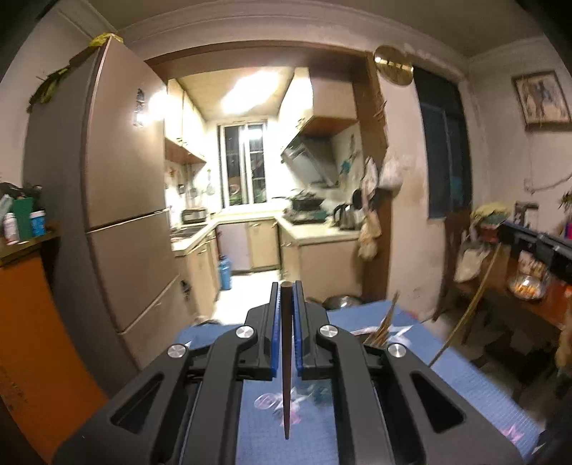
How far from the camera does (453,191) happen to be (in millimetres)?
1509

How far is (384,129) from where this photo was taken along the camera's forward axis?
1.185 meters

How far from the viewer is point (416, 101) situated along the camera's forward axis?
1.189 metres

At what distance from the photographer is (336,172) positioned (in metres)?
2.099

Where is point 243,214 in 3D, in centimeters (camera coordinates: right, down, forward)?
(-63.7, -32.7, 311.1)

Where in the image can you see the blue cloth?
(482, 386)

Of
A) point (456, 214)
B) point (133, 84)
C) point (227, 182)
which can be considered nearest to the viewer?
point (133, 84)

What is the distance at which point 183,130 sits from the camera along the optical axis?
71.98 inches

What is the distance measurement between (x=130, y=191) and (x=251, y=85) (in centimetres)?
199.3

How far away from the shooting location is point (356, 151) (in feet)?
5.323

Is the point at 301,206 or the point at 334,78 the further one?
the point at 301,206

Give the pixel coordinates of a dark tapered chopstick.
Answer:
(286, 357)

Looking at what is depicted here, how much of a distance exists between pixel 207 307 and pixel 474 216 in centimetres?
255.9

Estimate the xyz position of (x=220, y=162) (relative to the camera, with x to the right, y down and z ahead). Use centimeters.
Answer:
(-105.6, -116.6, 318.7)

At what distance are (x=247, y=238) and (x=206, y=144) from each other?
1570 millimetres

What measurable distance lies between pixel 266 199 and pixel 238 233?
849 mm

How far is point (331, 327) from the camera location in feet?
0.259

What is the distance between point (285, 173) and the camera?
3.287m

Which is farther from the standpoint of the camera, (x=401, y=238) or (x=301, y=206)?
(x=301, y=206)
